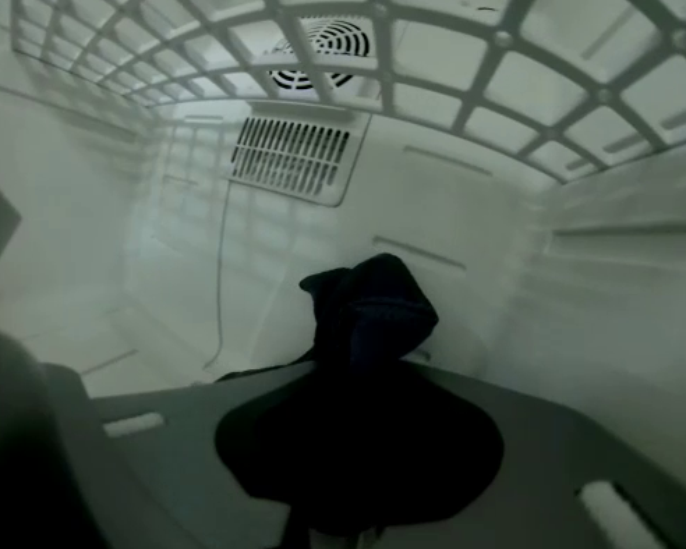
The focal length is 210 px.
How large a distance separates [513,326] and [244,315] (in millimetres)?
185

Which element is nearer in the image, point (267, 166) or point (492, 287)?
point (492, 287)

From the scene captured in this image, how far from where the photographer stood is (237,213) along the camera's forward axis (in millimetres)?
145

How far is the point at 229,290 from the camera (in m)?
0.154

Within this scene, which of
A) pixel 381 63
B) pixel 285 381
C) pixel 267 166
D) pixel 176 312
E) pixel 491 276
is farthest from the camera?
pixel 176 312

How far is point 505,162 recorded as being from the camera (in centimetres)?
9.4

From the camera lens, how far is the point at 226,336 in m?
0.160

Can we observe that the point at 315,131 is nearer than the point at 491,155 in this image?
No

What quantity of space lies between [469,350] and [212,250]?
19.6cm

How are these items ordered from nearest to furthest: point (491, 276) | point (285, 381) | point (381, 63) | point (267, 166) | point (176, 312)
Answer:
point (381, 63) → point (285, 381) → point (491, 276) → point (267, 166) → point (176, 312)

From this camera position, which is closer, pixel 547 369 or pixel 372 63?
pixel 372 63

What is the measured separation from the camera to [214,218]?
150 millimetres

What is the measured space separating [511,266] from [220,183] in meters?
0.211

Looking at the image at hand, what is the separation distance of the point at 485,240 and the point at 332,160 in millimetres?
106

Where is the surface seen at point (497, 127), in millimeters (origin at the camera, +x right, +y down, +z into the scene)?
(91, -88, 90)

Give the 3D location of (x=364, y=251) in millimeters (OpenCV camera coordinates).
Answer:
(13, -14, 125)

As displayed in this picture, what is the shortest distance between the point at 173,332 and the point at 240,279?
106 mm

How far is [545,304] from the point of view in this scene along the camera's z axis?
0.321ft

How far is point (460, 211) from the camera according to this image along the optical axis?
0.352 feet

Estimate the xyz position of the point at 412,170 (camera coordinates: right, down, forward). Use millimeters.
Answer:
(40, -62, 112)

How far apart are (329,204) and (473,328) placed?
0.386ft

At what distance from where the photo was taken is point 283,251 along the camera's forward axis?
5.47 inches

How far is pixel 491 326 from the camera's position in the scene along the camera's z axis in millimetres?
109
